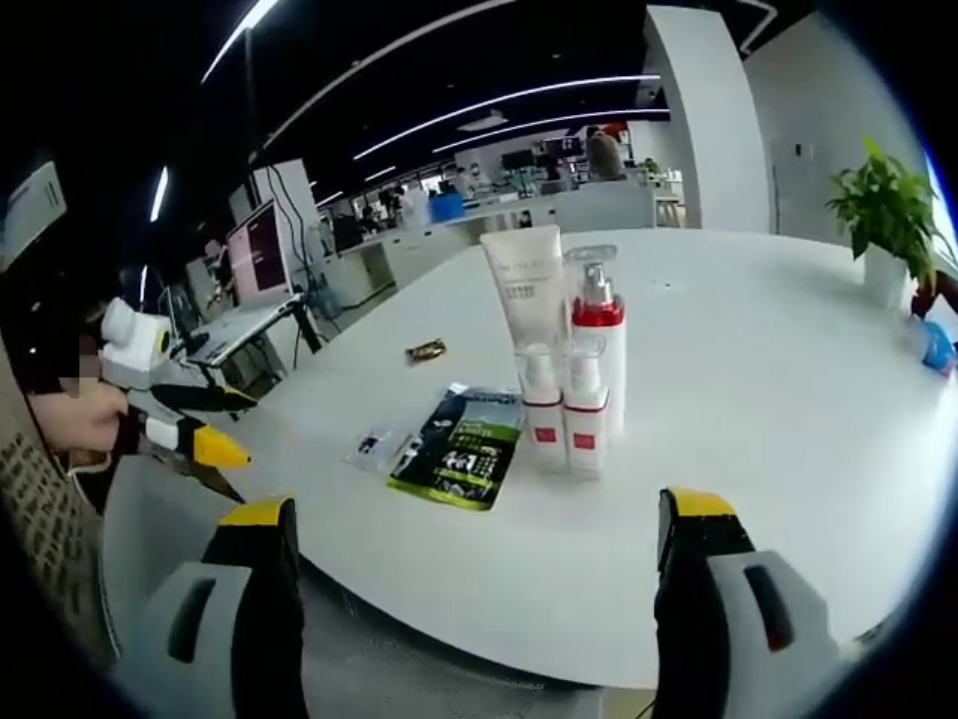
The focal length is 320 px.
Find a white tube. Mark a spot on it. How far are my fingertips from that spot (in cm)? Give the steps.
Where the fingertips would meet: pixel (502, 486), depth ≈ 12.8 cm
White tube: pixel (524, 258), depth ≈ 21.9 cm
Ahead = object depth - fingertip depth = 21.9 - 12.8 = 9.1 cm
Right of the fingertips ≈ 2.4 cm
Down from the fingertips ≈ -12.8 cm
Straight-line distance = sqrt(ahead^2 + right^2 + down^2) = sqrt(9.1^2 + 2.4^2 + (-12.8)^2) = 15.9 cm
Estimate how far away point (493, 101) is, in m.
3.464
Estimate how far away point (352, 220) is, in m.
3.304
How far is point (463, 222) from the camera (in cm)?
263.0
